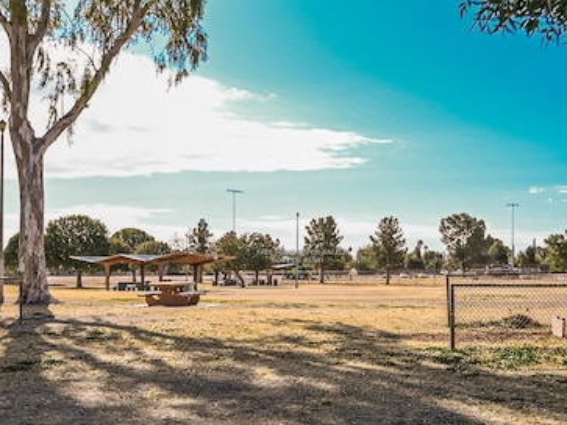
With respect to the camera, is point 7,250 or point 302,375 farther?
point 7,250

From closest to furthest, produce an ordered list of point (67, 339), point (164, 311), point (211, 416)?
point (211, 416) → point (67, 339) → point (164, 311)

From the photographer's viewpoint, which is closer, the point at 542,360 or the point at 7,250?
the point at 542,360

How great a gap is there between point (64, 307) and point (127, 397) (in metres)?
18.5

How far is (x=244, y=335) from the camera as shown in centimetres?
1563

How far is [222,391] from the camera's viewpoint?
865cm

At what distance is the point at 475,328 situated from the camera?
1668cm

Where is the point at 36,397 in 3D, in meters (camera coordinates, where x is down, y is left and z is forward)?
(2.47, 3.29, 8.28)

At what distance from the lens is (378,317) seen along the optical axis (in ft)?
67.9

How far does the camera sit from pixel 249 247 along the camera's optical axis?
7425 cm

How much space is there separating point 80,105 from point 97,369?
15.8m

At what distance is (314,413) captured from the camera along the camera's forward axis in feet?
23.9

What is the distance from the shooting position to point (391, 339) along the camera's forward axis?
14.6 meters

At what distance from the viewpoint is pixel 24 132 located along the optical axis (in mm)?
23183

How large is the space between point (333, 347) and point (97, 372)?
5100mm

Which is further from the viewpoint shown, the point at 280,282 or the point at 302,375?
the point at 280,282

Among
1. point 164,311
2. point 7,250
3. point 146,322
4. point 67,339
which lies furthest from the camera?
point 7,250

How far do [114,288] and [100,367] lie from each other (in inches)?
1706

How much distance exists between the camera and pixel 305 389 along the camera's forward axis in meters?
8.74

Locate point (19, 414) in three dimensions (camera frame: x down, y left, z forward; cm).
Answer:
(237, 309, 727)

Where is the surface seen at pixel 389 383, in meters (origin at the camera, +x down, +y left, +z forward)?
(2.55, -1.58, 9.16)

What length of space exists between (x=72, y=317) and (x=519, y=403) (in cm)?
1595

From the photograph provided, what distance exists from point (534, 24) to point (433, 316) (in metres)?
15.5
